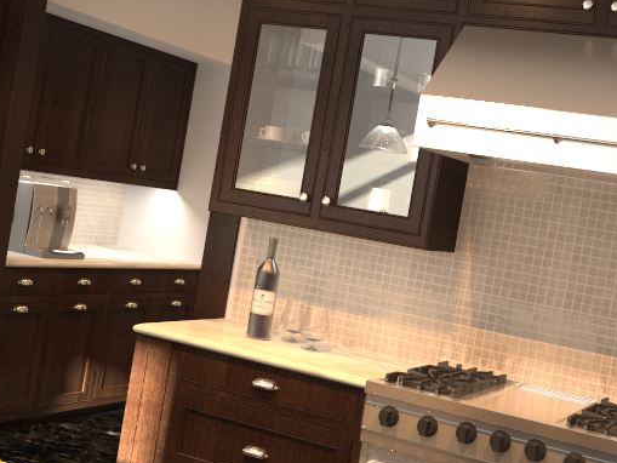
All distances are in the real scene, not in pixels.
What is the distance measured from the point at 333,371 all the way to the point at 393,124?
2.99 ft

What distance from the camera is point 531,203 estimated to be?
3.84 m

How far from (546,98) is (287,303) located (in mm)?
1277

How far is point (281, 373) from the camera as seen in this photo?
3.59 metres

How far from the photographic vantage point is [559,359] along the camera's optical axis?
12.4 feet

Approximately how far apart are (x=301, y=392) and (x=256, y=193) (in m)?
0.84

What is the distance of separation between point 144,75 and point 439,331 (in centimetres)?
311

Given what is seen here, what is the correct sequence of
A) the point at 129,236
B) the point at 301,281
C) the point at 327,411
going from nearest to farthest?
the point at 327,411, the point at 301,281, the point at 129,236

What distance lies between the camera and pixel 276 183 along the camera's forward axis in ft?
13.1

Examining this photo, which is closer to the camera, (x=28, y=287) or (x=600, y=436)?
(x=600, y=436)

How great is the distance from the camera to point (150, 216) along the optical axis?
6.98m

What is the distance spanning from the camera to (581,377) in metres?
3.74

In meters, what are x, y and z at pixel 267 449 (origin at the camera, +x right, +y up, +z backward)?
(-0.14, -0.73, -3.61)

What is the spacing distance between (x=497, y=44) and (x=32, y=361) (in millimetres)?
3108

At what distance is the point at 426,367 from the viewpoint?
371cm

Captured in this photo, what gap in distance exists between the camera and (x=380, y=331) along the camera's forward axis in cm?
409

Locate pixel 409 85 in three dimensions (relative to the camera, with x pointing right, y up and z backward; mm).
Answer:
(355, 515, -3760)

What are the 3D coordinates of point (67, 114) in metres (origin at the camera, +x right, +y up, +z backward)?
(-1.31, 0.64, -5.87)

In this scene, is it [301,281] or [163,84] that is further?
[163,84]

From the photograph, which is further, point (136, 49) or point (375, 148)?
point (136, 49)

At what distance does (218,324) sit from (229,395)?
531mm

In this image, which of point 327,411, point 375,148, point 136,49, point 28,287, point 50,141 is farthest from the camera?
point 136,49

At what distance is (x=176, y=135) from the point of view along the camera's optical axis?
6805 mm
